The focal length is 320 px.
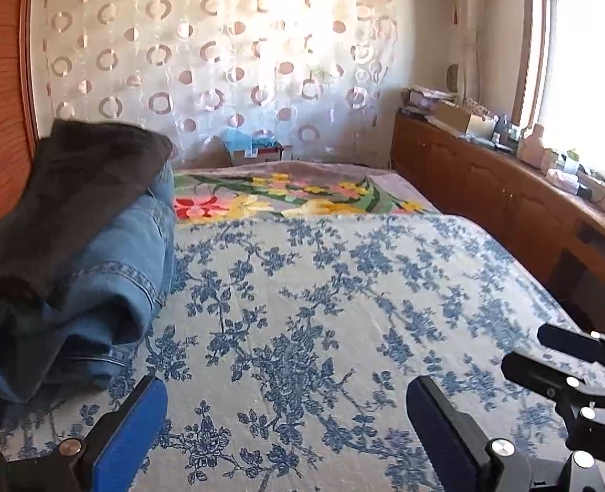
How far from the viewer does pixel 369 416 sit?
20.6 centimetres

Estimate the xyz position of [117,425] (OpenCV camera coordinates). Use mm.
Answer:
(-51, 47, 68)

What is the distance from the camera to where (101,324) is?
0.148 metres

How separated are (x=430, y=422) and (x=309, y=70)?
2170 millimetres

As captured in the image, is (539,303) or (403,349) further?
(539,303)

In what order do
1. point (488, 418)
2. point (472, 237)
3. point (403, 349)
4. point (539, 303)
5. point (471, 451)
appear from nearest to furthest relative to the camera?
point (471, 451) → point (488, 418) → point (403, 349) → point (539, 303) → point (472, 237)

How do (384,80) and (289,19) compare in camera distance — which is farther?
(384,80)

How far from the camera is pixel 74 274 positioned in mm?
150

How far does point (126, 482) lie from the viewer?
2.40 inches

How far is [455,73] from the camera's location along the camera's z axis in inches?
76.71

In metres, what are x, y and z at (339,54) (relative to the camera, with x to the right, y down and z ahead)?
(0.250, -1.265, 1.864)

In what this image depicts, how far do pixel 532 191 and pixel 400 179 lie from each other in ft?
2.198

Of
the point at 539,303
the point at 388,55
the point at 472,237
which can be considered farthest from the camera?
the point at 388,55

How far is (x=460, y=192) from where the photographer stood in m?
1.708

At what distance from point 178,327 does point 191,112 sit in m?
1.931

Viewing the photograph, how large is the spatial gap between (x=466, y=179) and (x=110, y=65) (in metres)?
2.193

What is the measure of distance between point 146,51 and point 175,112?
46.3cm

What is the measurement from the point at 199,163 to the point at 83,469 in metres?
2.151

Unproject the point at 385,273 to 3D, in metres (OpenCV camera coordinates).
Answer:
(0.094, 0.029, 0.357)

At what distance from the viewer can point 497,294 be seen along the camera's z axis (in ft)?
1.132

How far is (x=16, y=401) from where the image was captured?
0.118 metres

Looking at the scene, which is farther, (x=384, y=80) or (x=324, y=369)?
(x=384, y=80)

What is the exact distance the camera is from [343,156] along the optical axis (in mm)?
2235
